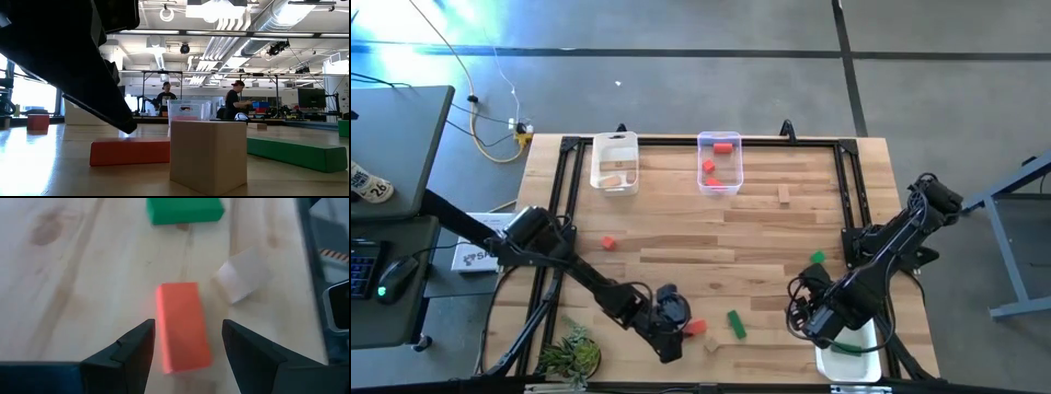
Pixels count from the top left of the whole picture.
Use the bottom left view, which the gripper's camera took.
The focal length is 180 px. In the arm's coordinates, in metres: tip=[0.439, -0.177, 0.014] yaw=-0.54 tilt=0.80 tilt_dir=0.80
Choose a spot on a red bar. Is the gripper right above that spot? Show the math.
Red bar: pixel (182, 327)
Going straight down, the gripper lands at: (187, 332)
Offset right in the picture: about -0.003 m
Offset up in the picture: about 0.003 m
Picture right, in the arm's axes = (cos(yaw), sin(yaw)) = (cos(-0.54), sin(-0.54)) = (0.858, -0.514)
Picture up, in the arm's axes = (-sin(yaw), cos(yaw)) = (0.514, 0.858)
Move = offset right * picture right + offset up * picture up = -0.003 * (0.858, -0.514) + 0.003 * (0.514, 0.858) = (-0.001, 0.004) m
New position = tip + move = (0.439, -0.177) + (-0.001, 0.004) = (0.438, -0.173) m
Length of the move = sqrt((-0.001)^2 + 0.004^2) = 0.004 m
Lined up (within 0.02 m)? 0.004 < 0.02, so yes
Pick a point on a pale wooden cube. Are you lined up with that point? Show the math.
Pale wooden cube: pixel (241, 281)
Going straight down, the gripper lands at: (187, 332)
Offset right in the picture: about 0.044 m
Offset up in the picture: about 0.041 m
Picture right, in the arm's axes = (cos(yaw), sin(yaw)) = (cos(-0.54), sin(-0.54)) = (0.858, -0.514)
Picture up, in the arm's axes = (-sin(yaw), cos(yaw)) = (0.514, 0.858)
Move = offset right * picture right + offset up * picture up = 0.044 * (0.858, -0.514) + 0.041 * (0.514, 0.858) = (0.059, 0.013) m
New position = tip + move = (0.439, -0.177) + (0.059, 0.013) = (0.498, -0.164) m
Length of the move = sqrt(0.059^2 + 0.013^2) = 0.060 m
Lined up (within 0.02 m)? 0.060 >= 0.02, so no
